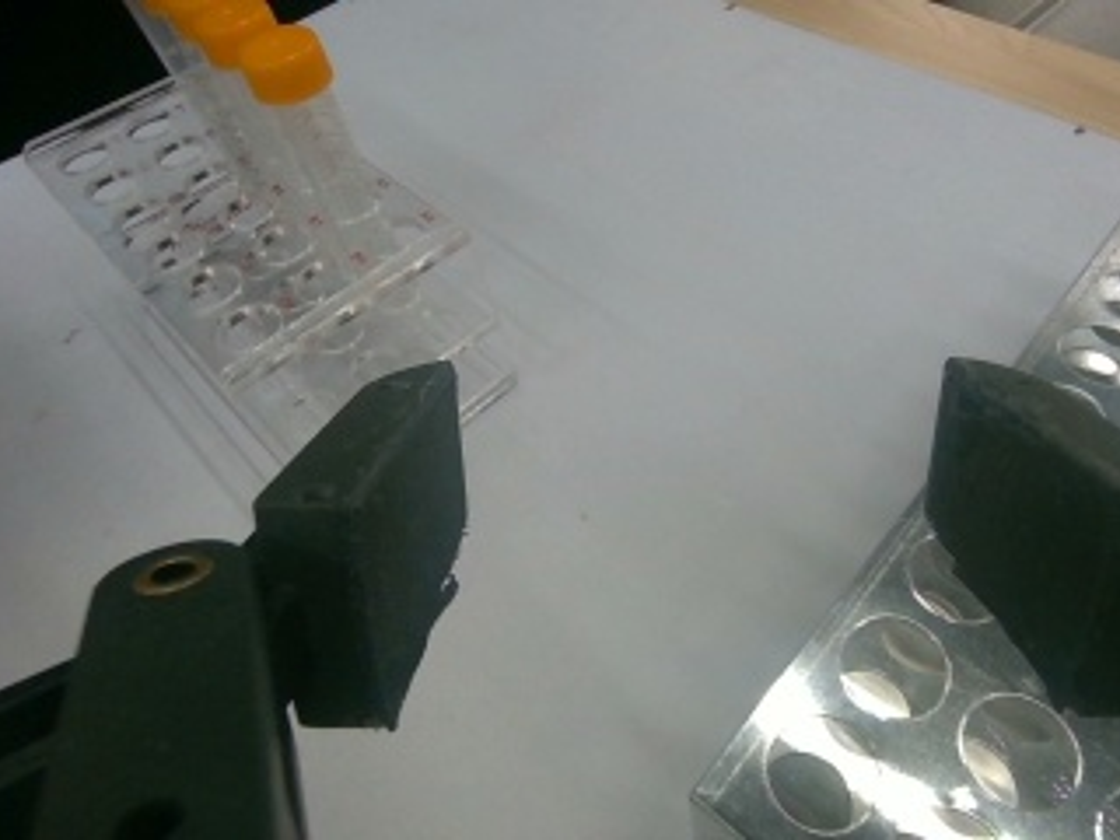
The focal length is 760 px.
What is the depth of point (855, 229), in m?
0.31
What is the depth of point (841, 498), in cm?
24.0
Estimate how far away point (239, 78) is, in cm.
24.4
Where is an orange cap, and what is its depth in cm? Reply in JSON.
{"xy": [285, 61], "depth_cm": 18.8}
